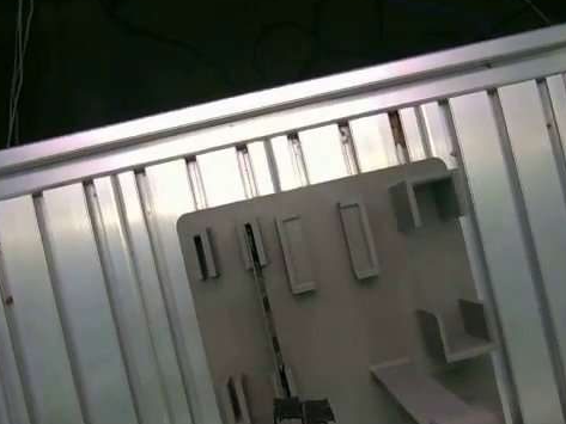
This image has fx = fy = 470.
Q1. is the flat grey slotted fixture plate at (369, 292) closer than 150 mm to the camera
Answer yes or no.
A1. no

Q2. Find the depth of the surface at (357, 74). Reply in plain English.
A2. About 370 mm from the camera.

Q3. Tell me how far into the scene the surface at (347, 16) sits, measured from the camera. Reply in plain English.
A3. Around 1219 mm.

